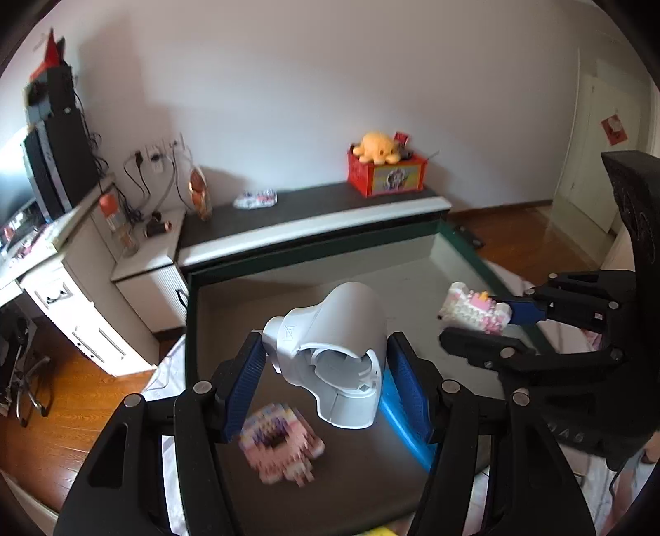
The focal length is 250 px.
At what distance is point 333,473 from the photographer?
14.1 cm

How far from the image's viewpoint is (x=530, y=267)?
1336mm

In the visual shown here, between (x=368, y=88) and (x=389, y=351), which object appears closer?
(x=389, y=351)

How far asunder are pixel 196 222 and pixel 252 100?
57.0cm

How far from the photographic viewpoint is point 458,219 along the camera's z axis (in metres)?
1.683

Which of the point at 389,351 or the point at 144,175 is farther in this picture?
the point at 144,175

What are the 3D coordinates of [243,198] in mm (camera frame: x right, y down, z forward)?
(-362, -331, 1075)

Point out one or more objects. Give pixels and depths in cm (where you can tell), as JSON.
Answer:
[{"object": "pink brick model", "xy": [280, 447], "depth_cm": 13.9}, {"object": "low black-topped cabinet", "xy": [314, 206], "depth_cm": 103.6}, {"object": "white plastic housing", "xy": [338, 355]}, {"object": "bottle", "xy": [116, 223], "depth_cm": 68.8}]

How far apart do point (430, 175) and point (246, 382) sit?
1572 mm

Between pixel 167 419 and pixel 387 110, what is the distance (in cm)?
133.5

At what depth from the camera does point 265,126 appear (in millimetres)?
937

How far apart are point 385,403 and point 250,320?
148mm

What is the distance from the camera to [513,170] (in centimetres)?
154.8

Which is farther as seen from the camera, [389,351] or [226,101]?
[226,101]

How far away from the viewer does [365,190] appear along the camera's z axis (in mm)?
1085

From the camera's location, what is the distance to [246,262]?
9.18 inches

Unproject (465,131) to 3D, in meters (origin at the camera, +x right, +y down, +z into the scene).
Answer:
(0.874, -0.863, 1.218)

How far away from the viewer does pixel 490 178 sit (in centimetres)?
152.9
